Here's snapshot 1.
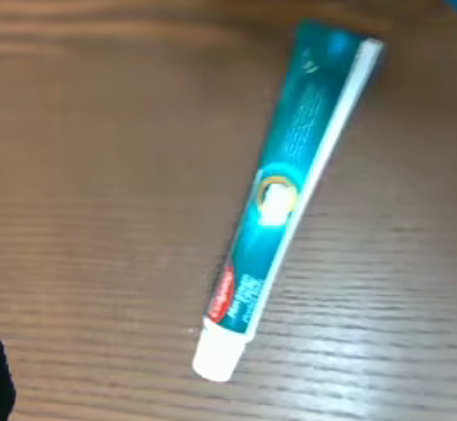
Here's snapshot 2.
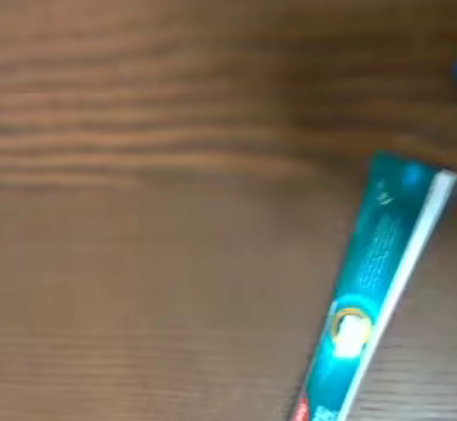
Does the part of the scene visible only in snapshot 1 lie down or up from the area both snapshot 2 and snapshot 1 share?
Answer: Down
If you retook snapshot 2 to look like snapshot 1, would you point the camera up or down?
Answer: Down
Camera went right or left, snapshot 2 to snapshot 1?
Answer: Right
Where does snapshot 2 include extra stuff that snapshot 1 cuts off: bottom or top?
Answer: Top
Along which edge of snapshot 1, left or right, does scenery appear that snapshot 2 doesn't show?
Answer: Right
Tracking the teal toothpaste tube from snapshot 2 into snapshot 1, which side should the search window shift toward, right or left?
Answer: Left
